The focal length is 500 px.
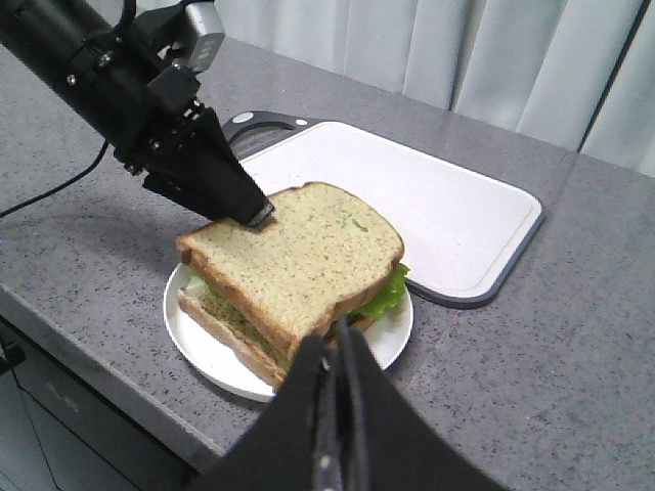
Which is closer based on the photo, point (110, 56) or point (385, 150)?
point (110, 56)

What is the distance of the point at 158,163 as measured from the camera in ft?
1.044

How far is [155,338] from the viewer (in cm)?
35.5

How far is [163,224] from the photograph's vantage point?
0.465 meters

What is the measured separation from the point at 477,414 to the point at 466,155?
1.330 ft

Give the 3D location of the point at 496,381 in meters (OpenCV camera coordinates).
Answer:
(0.122, 0.104, 0.359)

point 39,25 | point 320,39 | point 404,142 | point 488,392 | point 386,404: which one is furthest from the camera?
point 320,39

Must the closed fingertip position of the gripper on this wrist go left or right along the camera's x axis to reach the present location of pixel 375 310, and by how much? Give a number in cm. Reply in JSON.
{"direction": "right", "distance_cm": 3.3}

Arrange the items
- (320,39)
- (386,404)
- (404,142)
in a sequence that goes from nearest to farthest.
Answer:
(386,404) → (404,142) → (320,39)

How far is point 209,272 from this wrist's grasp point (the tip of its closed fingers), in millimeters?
225

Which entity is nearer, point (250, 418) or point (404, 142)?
point (250, 418)

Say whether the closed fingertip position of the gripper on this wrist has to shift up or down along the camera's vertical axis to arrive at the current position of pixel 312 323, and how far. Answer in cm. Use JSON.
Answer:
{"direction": "down", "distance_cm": 2.1}

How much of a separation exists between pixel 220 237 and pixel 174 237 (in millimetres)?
117

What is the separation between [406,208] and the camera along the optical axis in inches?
20.58

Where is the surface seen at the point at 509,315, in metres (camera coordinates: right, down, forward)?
(0.152, 0.067, 0.417)

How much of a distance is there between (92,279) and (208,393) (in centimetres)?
14.5

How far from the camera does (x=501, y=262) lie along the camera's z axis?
18.23 inches

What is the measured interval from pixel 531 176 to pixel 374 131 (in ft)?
0.694

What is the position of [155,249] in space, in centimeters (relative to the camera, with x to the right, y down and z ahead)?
(-14.5, 1.3, 43.5)

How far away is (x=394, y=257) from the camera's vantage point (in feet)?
1.176

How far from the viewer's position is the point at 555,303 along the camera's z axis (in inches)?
17.17

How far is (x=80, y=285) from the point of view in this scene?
1.276ft

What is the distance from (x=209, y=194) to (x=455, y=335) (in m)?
0.214

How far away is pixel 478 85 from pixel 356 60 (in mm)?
208

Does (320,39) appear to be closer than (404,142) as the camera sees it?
No

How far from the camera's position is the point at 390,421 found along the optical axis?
3.00 inches

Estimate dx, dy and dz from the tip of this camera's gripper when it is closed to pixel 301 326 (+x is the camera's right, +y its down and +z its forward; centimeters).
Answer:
(-1.6, 2.2, 17.8)
